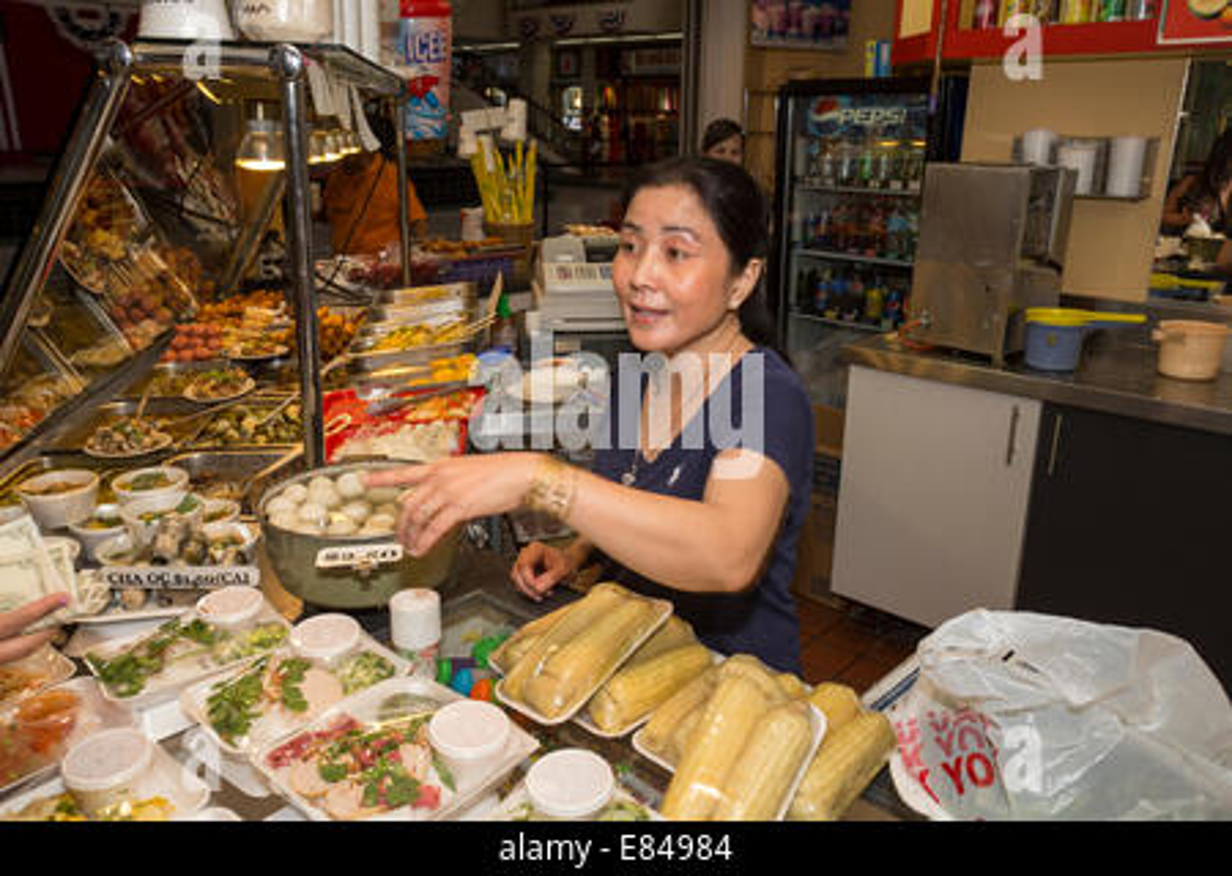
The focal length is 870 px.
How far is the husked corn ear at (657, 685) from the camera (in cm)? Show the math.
Edges: (591, 730), (697, 644)
Physical span ≈ 20.6 cm
Apparent span = √((697 - 591)² + (730 - 644)²) = 136 px
Distance = focal length × physical span / apparent span = 870 × 20.6 / 136 = 131.8 cm
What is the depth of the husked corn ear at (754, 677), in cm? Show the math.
Edges: (721, 665), (790, 696)
Physical span ≈ 10.7 cm
Apparent span = √((790 - 721)² + (696 - 665)²) = 76 px
Distance = focal length × physical span / apparent span = 870 × 10.7 / 76 = 122.5 cm
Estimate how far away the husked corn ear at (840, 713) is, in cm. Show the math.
Edges: (820, 683), (840, 728)
Physical span ≈ 7.2 cm
Apparent span = √((840 - 820)² + (728 - 683)²) = 49 px
Distance = focal length × physical span / apparent span = 870 × 7.2 / 49 = 127.8 cm
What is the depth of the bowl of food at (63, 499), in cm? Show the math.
Edges: (16, 492), (99, 492)
Physical span ≈ 18.6 cm
Apparent span = 99 - 16 = 83 px
Distance = focal length × physical span / apparent span = 870 × 18.6 / 83 = 195.0 cm
